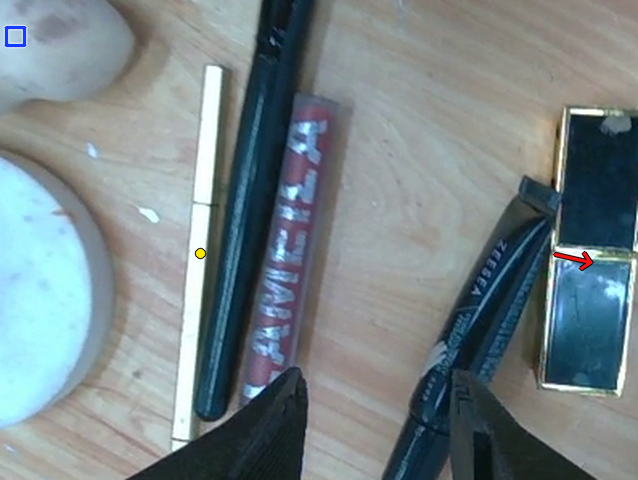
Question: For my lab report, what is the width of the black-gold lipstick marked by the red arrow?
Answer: ~2.2 cm

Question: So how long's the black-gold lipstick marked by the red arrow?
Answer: ~7.3 cm

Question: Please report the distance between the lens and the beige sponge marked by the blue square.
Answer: ~17.6 cm

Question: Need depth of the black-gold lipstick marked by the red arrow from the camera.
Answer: ~17.9 cm

